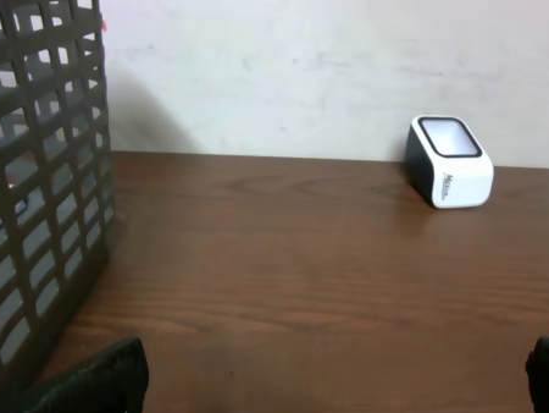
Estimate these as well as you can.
how much do i slide the jaws over and up or down so they're lined up on the grey basket at pixel (23, 87)
Round it.
0.17 m left, 0.04 m up
Guess how far the grey basket at pixel (23, 87) is from the lens. Round it.
0.21 m
